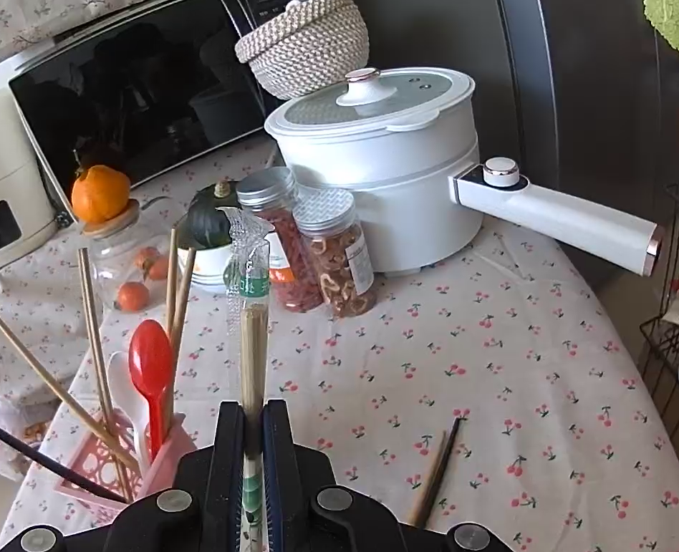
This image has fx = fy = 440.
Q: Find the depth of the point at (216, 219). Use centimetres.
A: It's roughly 50.1 cm from the lens.
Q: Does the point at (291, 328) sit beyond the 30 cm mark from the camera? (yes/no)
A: yes
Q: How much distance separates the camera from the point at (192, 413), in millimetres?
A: The depth is 388 mm.
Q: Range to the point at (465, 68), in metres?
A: 0.622 m from the camera.
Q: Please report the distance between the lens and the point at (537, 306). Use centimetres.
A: 40.4 cm, roughly.
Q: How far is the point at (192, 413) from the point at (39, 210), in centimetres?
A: Around 49.9 cm, point to point.
